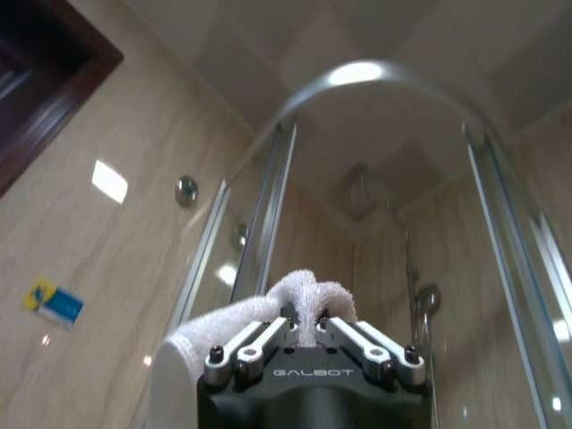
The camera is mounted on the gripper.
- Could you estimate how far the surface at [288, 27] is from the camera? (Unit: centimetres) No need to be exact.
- Its depth is about 117 cm.
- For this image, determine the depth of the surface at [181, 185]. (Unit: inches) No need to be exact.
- Looks like 44 in.
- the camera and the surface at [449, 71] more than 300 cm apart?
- No
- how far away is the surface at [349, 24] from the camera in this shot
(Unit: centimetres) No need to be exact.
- 112 cm, roughly.
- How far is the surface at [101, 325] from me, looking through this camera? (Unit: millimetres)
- Somewhere near 793 mm.
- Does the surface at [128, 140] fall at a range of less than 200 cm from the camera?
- Yes
